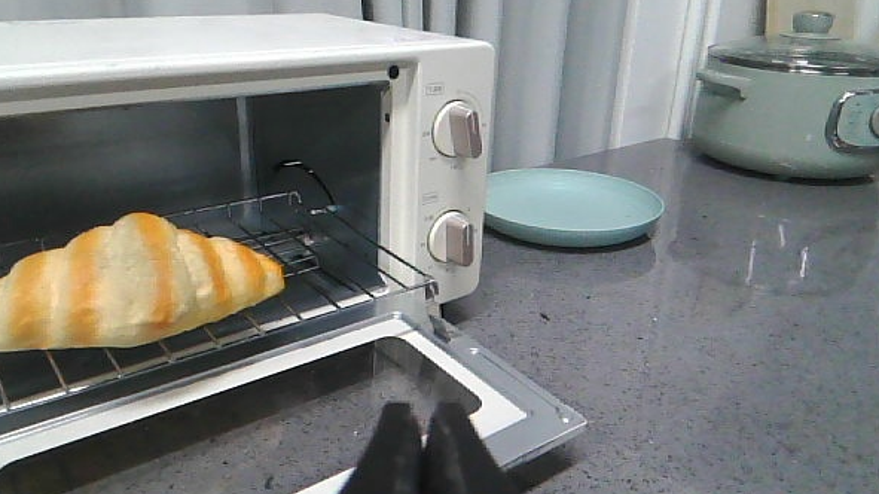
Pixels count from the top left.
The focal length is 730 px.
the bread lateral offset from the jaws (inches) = left 5
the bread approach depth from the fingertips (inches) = 8
